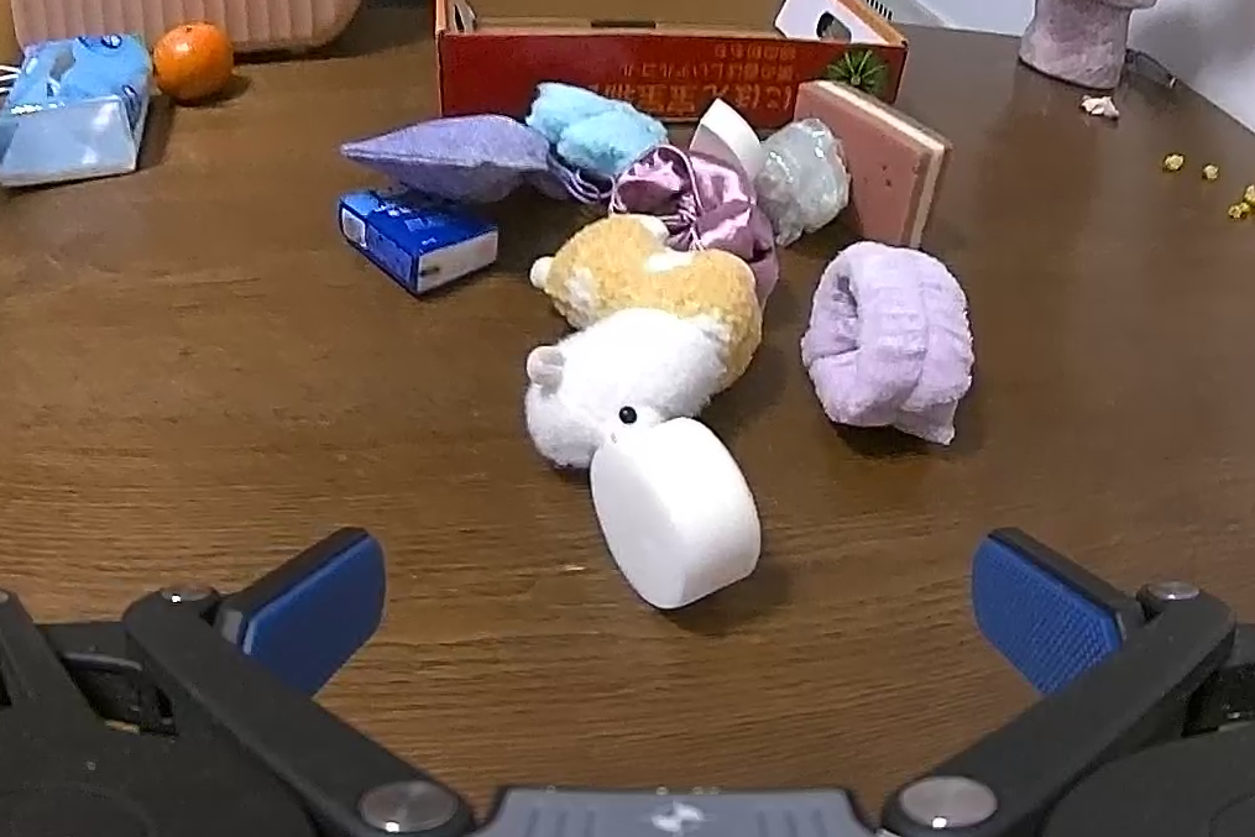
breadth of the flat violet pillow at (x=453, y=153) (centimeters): 4
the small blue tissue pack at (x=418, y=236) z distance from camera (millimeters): 443
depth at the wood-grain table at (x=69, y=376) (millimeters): 369
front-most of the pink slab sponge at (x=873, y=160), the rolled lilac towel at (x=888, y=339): rolled lilac towel
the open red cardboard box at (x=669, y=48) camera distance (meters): 0.60
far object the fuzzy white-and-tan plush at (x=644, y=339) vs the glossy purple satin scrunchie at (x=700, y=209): glossy purple satin scrunchie
